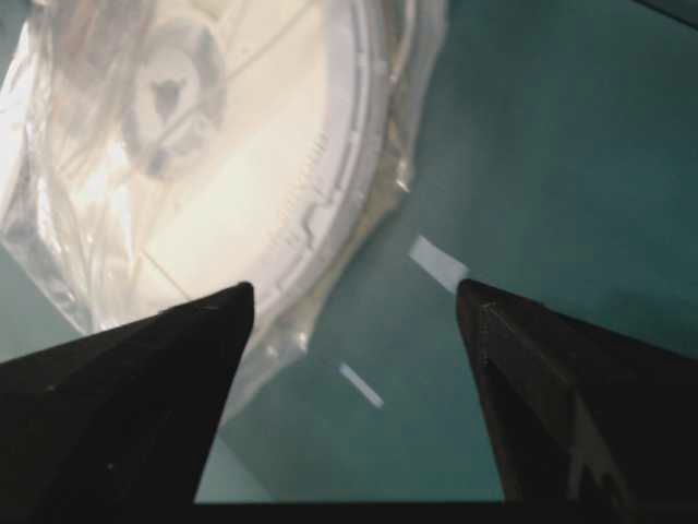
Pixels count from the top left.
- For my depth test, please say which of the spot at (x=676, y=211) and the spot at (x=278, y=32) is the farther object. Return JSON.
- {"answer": "spot at (x=278, y=32)"}
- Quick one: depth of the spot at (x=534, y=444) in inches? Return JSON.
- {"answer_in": 4.7}
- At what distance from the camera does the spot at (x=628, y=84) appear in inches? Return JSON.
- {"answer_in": 6.9}
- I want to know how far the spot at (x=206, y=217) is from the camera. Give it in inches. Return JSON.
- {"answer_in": 9.7}
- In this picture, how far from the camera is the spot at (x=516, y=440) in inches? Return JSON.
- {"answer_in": 4.7}
